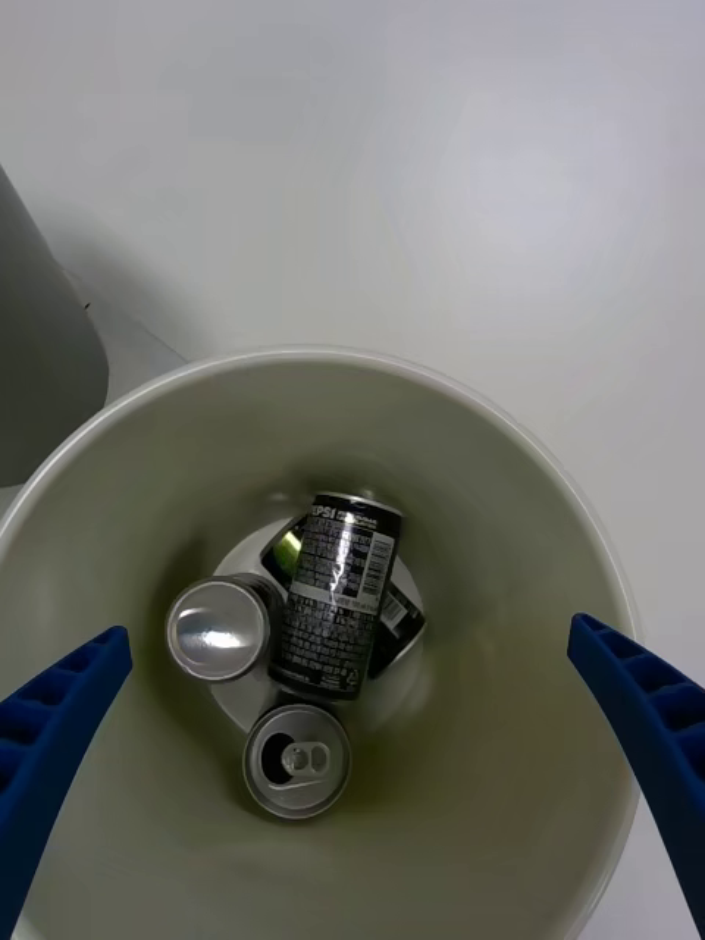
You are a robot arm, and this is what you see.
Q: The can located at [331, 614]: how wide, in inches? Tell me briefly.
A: The span of the can located at [331, 614] from edge to edge is 1.9 in.
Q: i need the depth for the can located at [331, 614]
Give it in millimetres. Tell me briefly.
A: The distance from the camera to the can located at [331, 614] is 295 mm.
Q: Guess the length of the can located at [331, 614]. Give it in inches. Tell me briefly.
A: At its longest, the can located at [331, 614] measures roughly 4.0 in.
